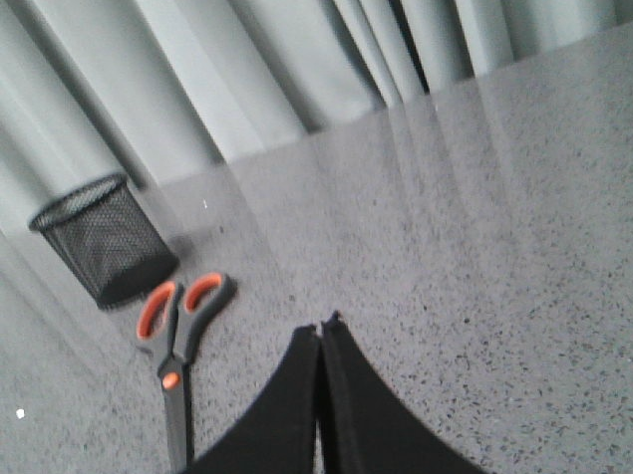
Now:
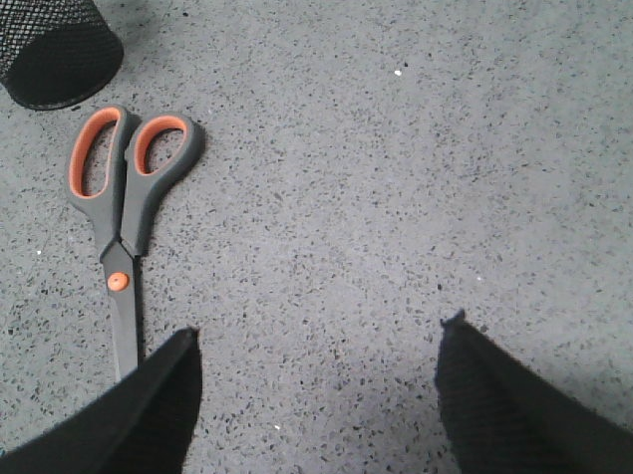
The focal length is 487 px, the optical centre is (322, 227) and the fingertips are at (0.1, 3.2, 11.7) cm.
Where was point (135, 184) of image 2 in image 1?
[184, 319]
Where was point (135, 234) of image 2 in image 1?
[185, 348]
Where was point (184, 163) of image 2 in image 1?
[221, 298]
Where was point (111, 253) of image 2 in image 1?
[166, 367]
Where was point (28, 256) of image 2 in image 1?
[103, 392]
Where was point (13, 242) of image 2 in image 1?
[92, 387]
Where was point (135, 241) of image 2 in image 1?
[184, 352]
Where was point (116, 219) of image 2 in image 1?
[170, 342]
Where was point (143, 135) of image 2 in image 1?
[190, 291]
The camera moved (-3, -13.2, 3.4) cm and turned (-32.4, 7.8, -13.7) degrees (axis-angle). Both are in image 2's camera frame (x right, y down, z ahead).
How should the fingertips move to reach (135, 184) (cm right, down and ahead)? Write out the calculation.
Same point in image 1: (184, 319)
Lens distortion: small
Without the rotation = (184, 319) rotated by (32.4, -7.8, 13.7) degrees = (109, -19)
Disparity in y = -19 - 184 = -203 px
Pixels from centre = -19 - 227 = -246 px
Depth = (focal length × move down - pixels from centre × move ahead) / disparity = (487 × (-13.2) - (-246) × 3.4) / (-203) = (-6428.4 - (-836.4)) / (-203) = -5592 / (-203) = 27.5 cm
Right of the camera = (x - centre x) × depth / focal length = (135 - 322) × 27.5 / 487 = -10.6 cm
Down from the camera = (y - centre y) × depth / focal length = (184 - 227) × 27.5 / 487 = -2.4 cm
Offset = (right, down, depth) - fingertips = (-10.6, -2.4, 27.5) - (0.1, 3.2, 11.7) = (-10.7, -5.6, 15.8) cm
If I closed now, would that point be between the fingertips? no
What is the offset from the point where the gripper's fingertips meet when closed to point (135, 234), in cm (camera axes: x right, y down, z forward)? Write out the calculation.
Same point in image 1: (185, 348)
Lens distortion: small
Without the rotation = (185, 348) rotated by (32.4, -7.8, 13.7) degrees = (109, 16)
Disparity in y = 16 - 234 = -218 px
Pixels from centre = 16 - 227 = -211 px
Depth = (focal length × move down - pixels from centre × move ahead) / disparity = (487 × (-13.2) - (-211) × 3.4) / (-218) = (-6428.4 - (-717.4)) / (-218) = -5711 / (-218) = 26.2 cm
Right of the camera = (x - centre x) × depth / focal length = (135 - 322) × 26.2 / 487 = -10.1 cm
Down from the camera = (y - centre y) × depth / focal length = (234 - 227) × 26.2 / 487 = 0.4 cm
Offset = (right, down, depth) - fingertips = (-10.1, 0.4, 26.2) - (0.1, 3.2, 11.7) = (-10.2, -2.8, 14.5) cm
If I closed now, would that point be between the fingertips? no
